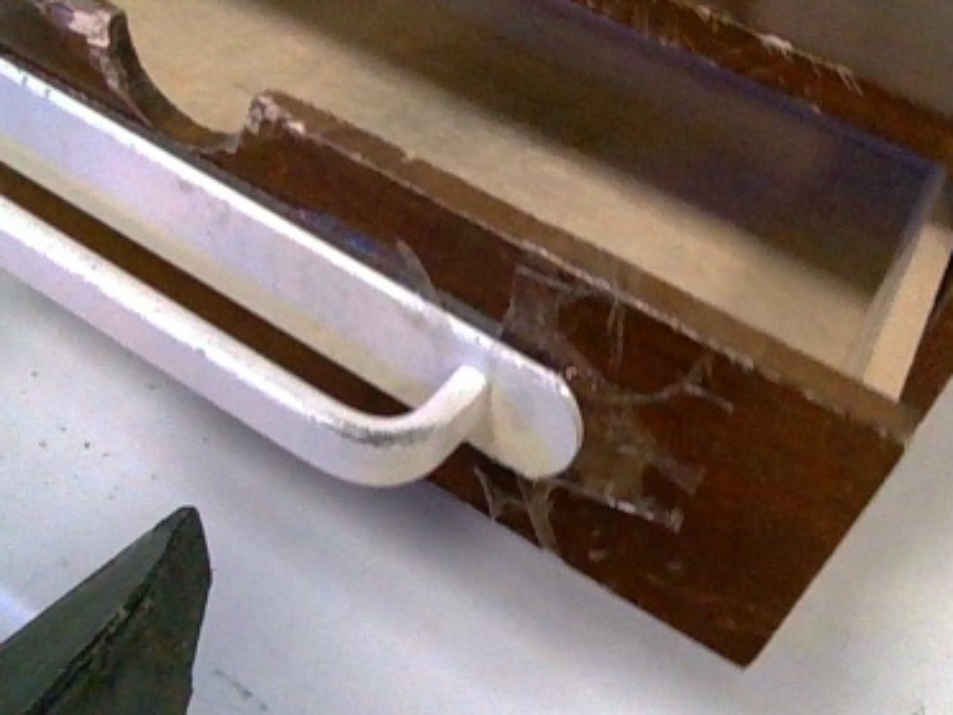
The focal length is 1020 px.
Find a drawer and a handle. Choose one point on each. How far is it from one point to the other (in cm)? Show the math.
Drawer: at (749, 278), depth ≈ 31.9 cm
Handle: at (529, 431), depth ≈ 20.8 cm
Gap in the image plane ≈ 7.7 cm
Depth gap = 31.9 - 20.8 = 11.1 cm
Straight-line distance = √(gap in the image plane² + depth gap²) = √(7.7² + 11.1²) = 13.5 cm
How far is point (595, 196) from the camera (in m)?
0.336
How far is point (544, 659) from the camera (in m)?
0.351
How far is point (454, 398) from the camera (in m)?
0.201
